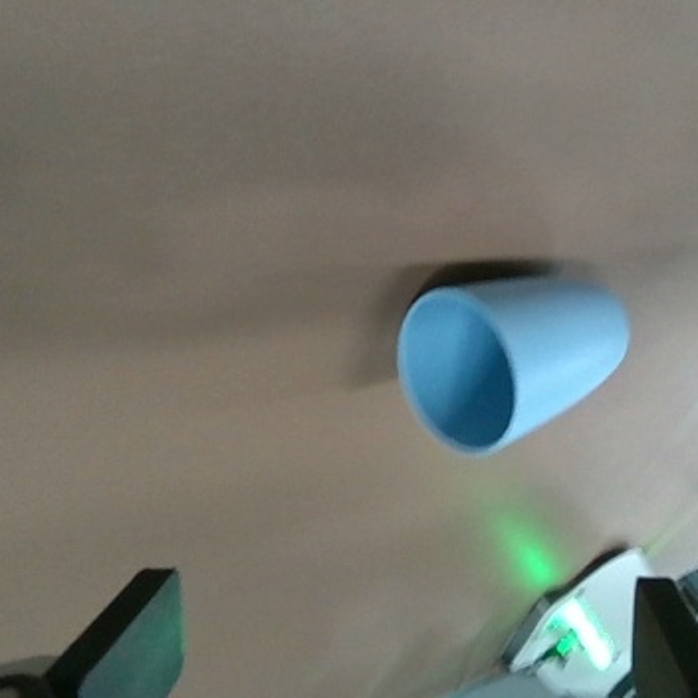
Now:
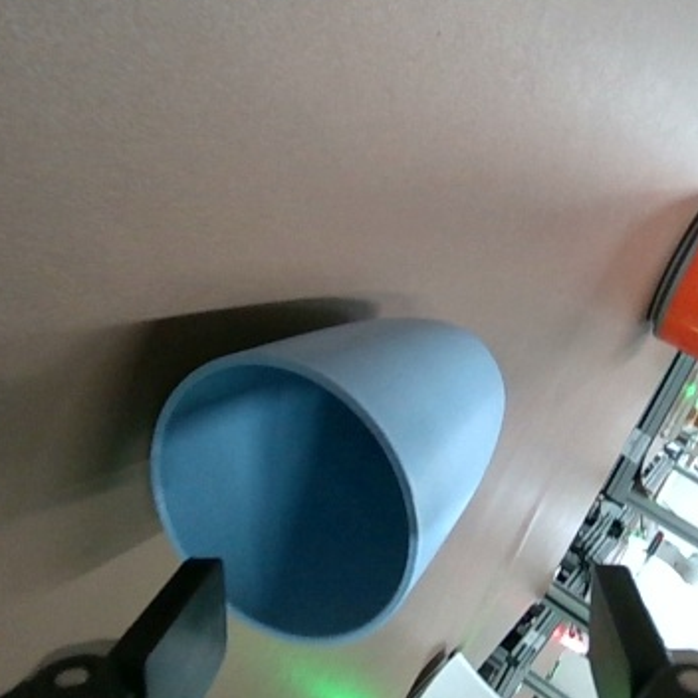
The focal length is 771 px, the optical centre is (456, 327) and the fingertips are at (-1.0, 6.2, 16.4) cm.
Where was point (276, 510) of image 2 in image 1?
[464, 378]
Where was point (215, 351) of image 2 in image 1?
[439, 284]
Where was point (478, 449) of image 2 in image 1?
[591, 373]
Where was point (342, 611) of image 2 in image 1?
[479, 437]
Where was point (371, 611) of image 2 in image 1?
[489, 441]
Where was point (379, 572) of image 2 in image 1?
[499, 423]
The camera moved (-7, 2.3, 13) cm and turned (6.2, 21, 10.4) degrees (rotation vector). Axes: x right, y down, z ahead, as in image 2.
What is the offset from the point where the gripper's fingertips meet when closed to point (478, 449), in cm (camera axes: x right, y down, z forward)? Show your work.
Match in image 1: (591, 373)
Lens distortion: small
Without the rotation = (591, 373) rotated by (-6.2, -21, -10.4) degrees = (320, 459)
Parallax in x = 320 − 478 = -158 px
Pixels from centre = 320 − 456 = -136 px
Depth = (focal length × move right − pixels from centre × move ahead) / parallax = (771 × (-7) − (-136) × 13) / (-158) = (-5397 − (-1768)) / (-158) = -3629 / (-158) = 23.0 cm
Right of the camera = (x − centre x) × depth / focal length = (478 − 456) × 23.0 / 771 = 0.7 cm
Down from the camera = (y − centre y) × depth / focal length = (449 − 327) × 23.0 / 771 = 3.6 cm
Offset = (right, down, depth) − fingertips = (0.7, 3.6, 23.0) − (-1.0, 6.2, 16.4) = (1.7, -2.6, 6.6) cm
Would closing now pinch that exact spot? no
